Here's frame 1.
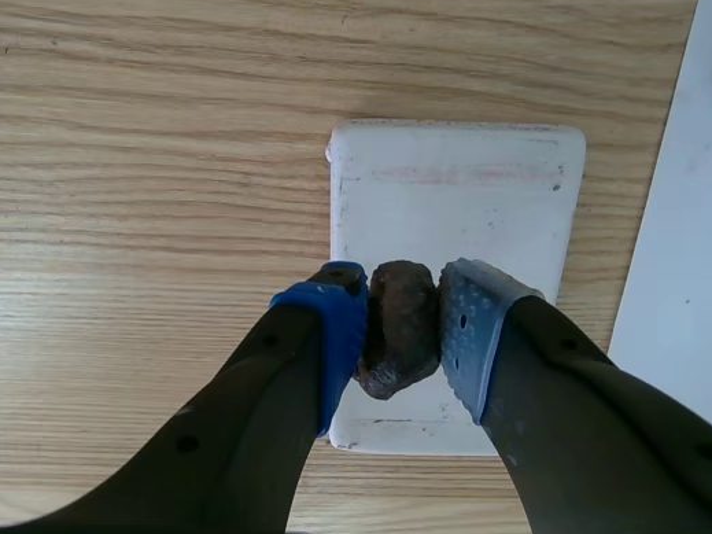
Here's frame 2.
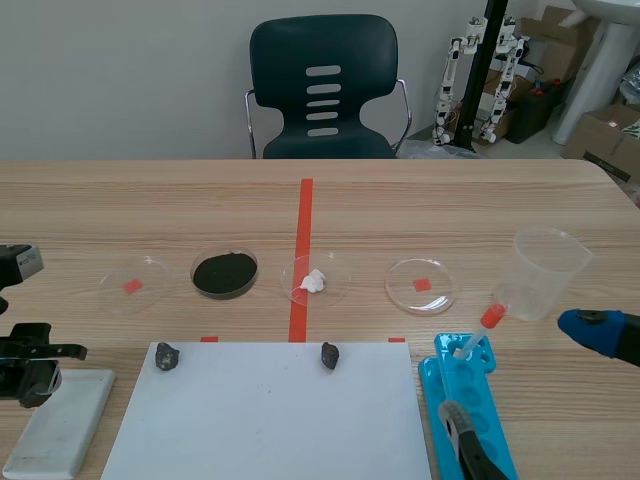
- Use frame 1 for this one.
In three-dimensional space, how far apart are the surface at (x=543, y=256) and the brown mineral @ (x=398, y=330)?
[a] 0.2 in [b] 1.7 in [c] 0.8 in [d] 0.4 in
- b
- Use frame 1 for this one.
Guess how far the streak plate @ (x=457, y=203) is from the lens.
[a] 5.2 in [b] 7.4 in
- a
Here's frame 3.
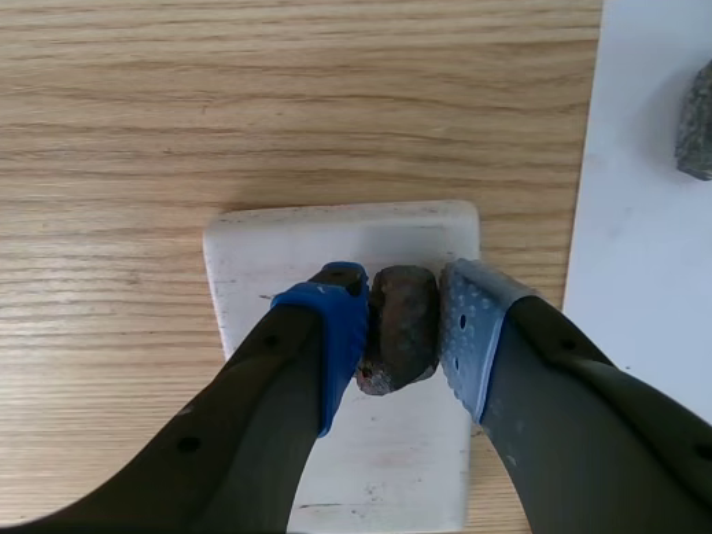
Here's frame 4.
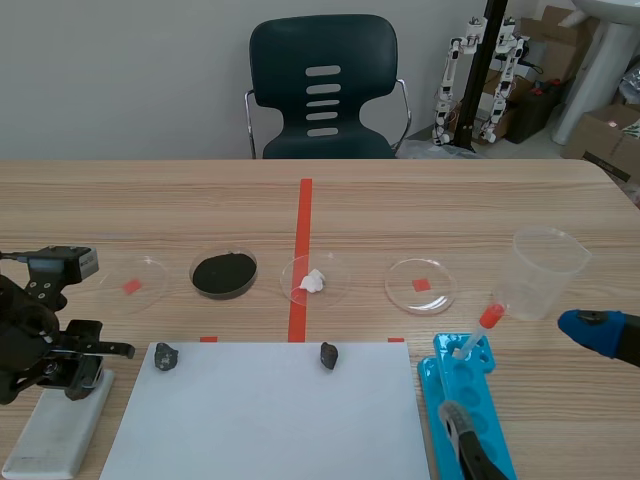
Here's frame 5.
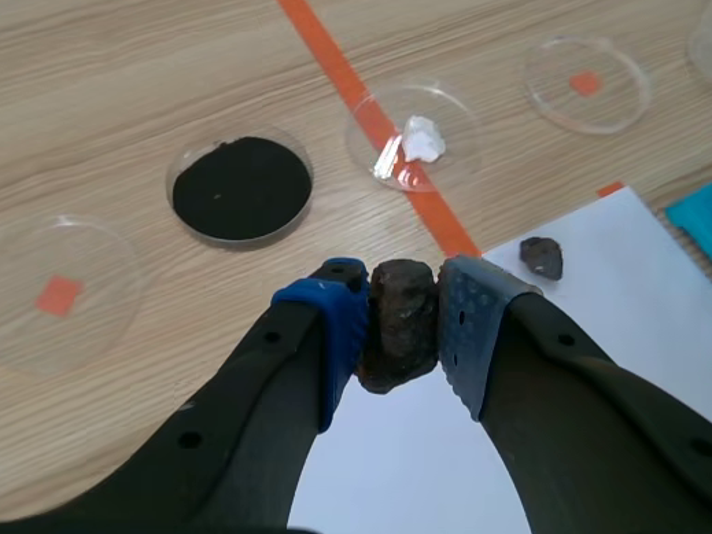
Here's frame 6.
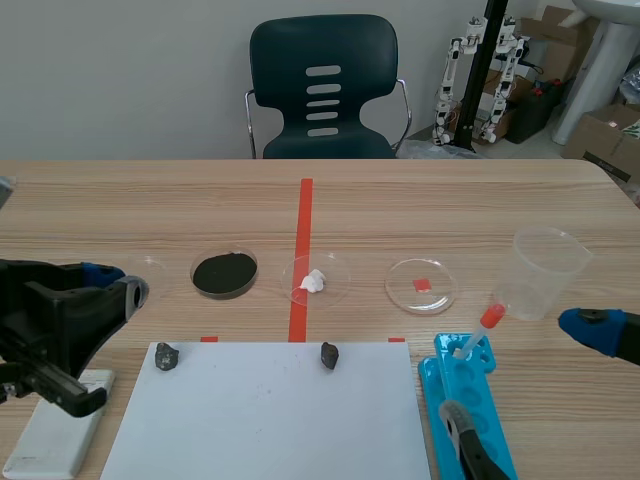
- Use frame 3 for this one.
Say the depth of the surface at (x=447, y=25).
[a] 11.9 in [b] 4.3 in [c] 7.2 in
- b
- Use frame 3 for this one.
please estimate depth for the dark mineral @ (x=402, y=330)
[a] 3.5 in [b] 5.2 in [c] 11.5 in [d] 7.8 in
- b
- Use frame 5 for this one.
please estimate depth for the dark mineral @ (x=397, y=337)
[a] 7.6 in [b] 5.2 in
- b
